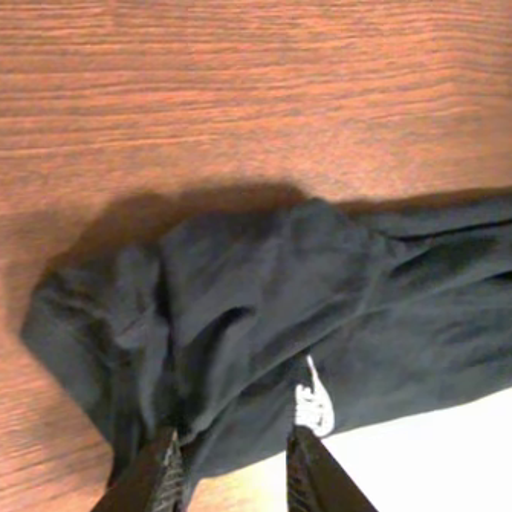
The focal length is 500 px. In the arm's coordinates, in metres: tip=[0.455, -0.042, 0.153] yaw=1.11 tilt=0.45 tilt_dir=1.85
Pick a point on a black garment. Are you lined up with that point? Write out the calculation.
Black garment: pixel (445, 304)
Going straight down, the gripper lands at: (139, 312)
Gap right in the image ≈ 0.187 m
Gap up in the image ≈ -0.015 m
Image right, in the arm's axes = (cos(yaw), sin(yaw)) = (cos(1.11), sin(1.11)) = (0.445, 0.896)
Image up, in the arm's axes = (-sin(yaw), cos(yaw)) = (-0.896, 0.445)
Move = gap right × image right + gap up × image up = 0.187 × (0.445, 0.896) + (-0.015) × (-0.896, 0.445) = (0.097, 0.161) m
New position = tip + move = (0.455, -0.042) + (0.097, 0.161) = (0.552, 0.119) m
Distance to move = √(0.097² + 0.161²) = 0.188 m
Lined up (within 0.02 m)? 0.188 ≥ 0.02, so no
